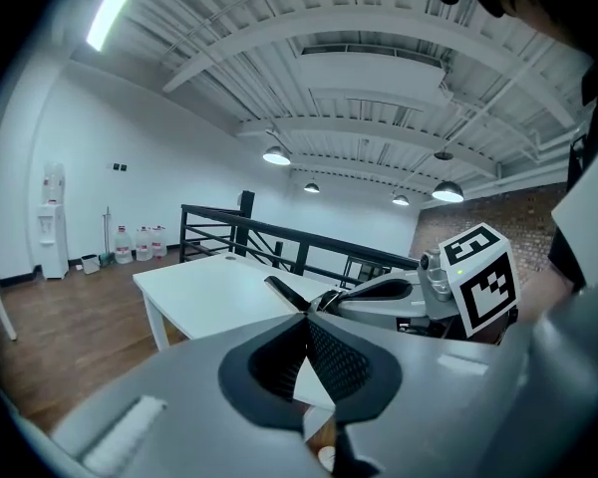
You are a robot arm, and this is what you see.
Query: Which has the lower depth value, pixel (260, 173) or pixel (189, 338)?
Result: pixel (189, 338)
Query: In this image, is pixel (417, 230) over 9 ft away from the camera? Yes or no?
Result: Yes
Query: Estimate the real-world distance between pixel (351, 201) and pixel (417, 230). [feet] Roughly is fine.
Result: 9
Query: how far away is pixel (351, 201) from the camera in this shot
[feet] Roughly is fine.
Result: 18
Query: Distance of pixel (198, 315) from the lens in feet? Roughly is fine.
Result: 1
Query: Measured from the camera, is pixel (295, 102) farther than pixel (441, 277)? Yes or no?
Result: Yes
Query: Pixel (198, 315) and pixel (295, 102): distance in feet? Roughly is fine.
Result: 10
